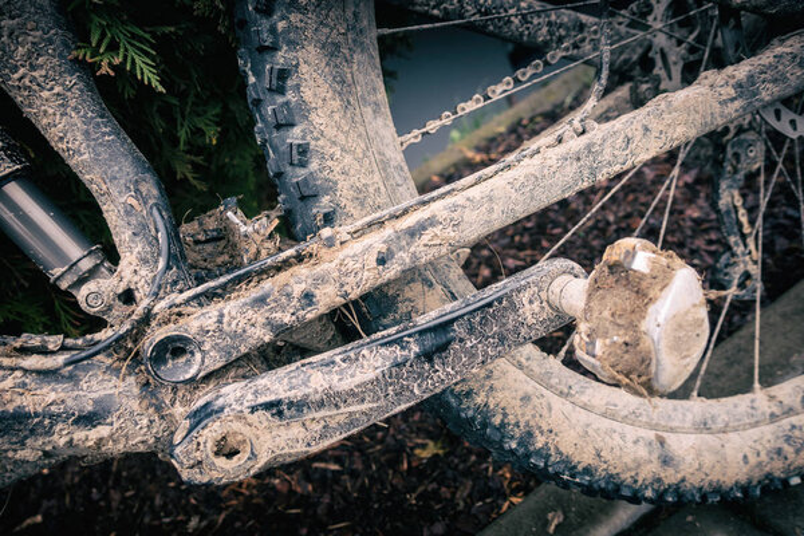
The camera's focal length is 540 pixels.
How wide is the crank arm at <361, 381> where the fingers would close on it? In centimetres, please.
Approx. 3.4 centimetres
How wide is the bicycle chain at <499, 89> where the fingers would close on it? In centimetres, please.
Approx. 0.8 centimetres
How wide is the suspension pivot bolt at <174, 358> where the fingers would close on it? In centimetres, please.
Approx. 2.6 centimetres
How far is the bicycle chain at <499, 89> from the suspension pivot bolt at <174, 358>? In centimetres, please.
Approx. 22.1 centimetres
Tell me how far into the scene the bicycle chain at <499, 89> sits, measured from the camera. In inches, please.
Approx. 12.2 inches
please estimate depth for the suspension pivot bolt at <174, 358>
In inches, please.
Approx. 9.5 inches
